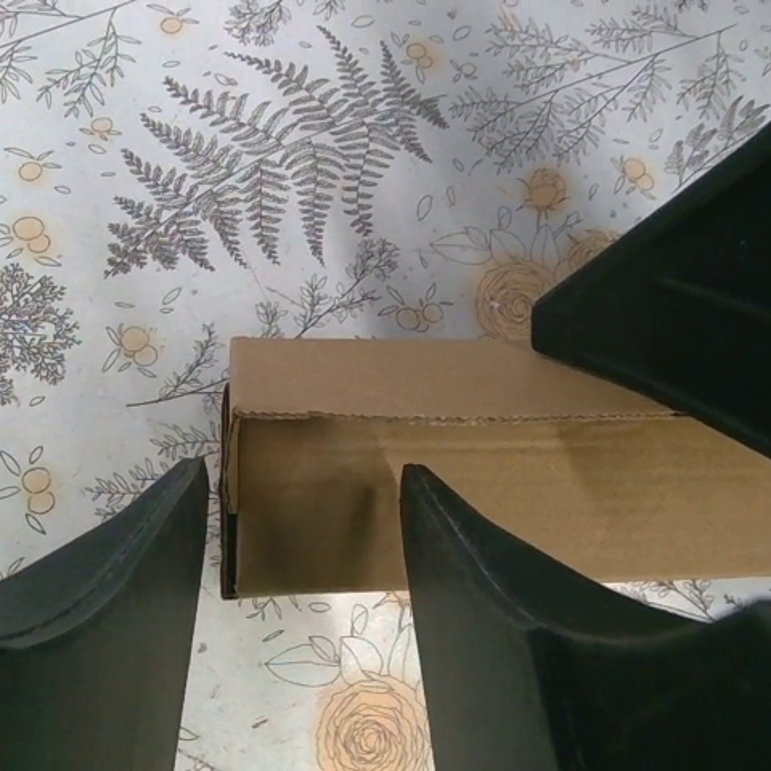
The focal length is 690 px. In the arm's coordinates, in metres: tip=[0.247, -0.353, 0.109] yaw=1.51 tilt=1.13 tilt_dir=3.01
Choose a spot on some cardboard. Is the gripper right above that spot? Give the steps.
Cardboard: pixel (601, 474)
Where the gripper would land: (303, 483)
Error right in the image ~ 0.074 m
Error up in the image ~ 0.003 m
Image right, in the arm's axes = (cos(yaw), sin(yaw)) = (cos(1.51), sin(1.51)) = (0.061, 0.998)
Image up, in the arm's axes = (-sin(yaw), cos(yaw)) = (-0.998, 0.061)
Move = error right * image right + error up * image up = 0.074 * (0.061, 0.998) + 0.003 * (-0.998, 0.061) = (0.002, 0.074) m
Target = tip + move = (0.247, -0.353) + (0.002, 0.074) = (0.249, -0.279) m
Distance to move = sqrt(0.002**2 + 0.074**2) = 0.074 m
Lined up (within 0.02 m)? 0.074 >= 0.02, so no
